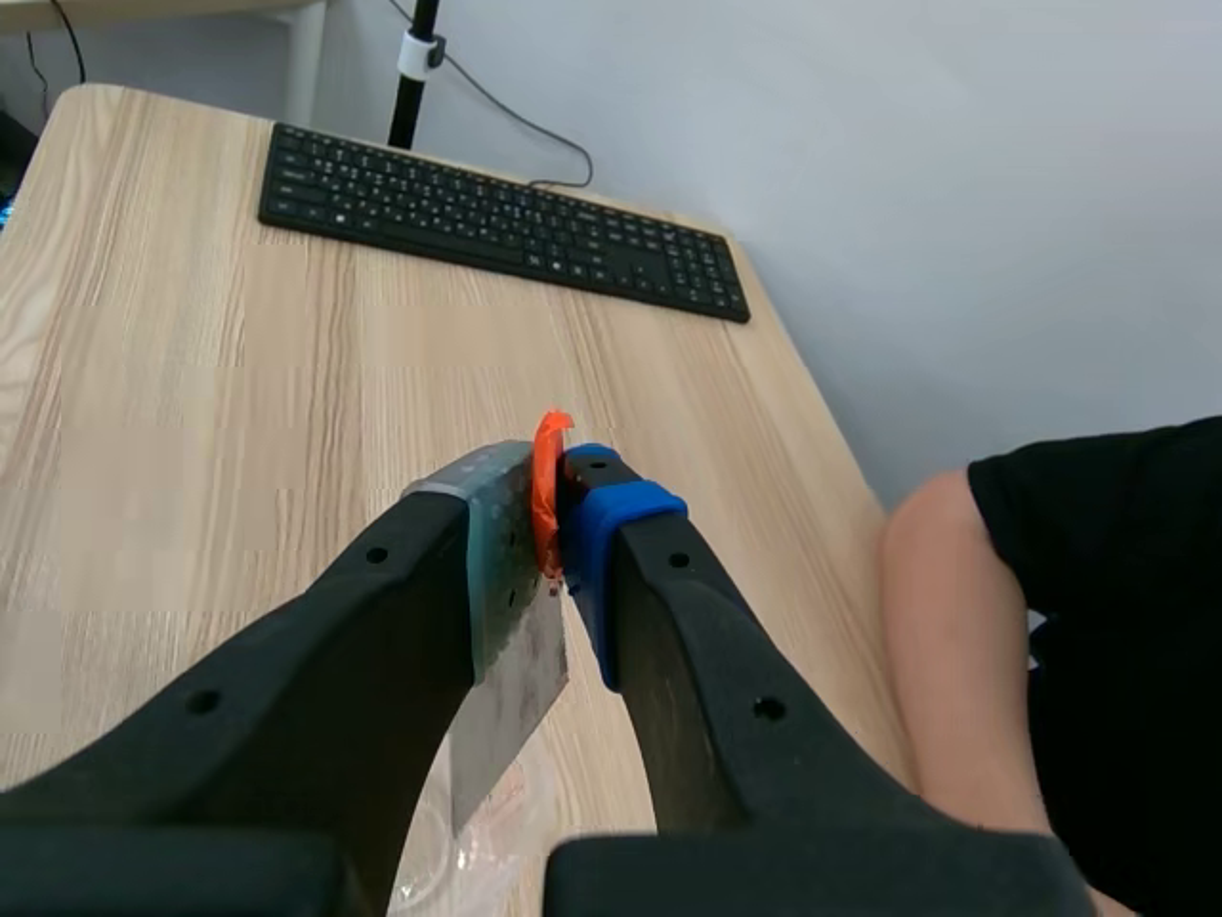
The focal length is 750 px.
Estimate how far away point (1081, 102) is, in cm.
59.8
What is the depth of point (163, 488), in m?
0.377
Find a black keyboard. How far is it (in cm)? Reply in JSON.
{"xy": [329, 186], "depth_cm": 56.7}
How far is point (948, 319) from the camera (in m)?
0.740
